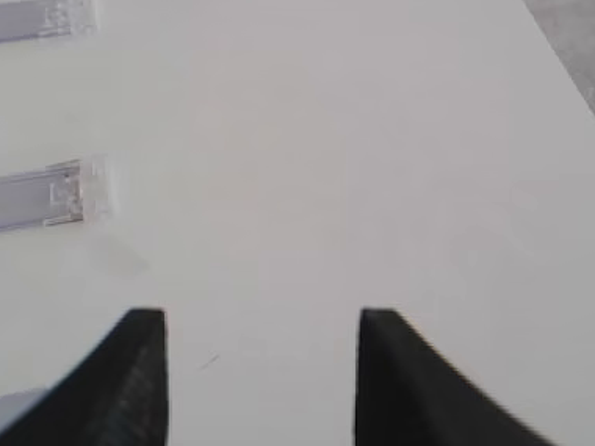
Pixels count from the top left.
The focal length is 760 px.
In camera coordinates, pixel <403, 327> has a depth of 0.109 m.
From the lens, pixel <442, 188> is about 0.409 m away.
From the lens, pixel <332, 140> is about 0.428 m away.
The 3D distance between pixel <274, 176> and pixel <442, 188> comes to 0.089 m.
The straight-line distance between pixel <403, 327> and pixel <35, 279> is 0.297 m.
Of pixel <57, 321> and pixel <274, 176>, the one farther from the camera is pixel <274, 176>.
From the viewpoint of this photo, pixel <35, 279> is 0.369 m away.
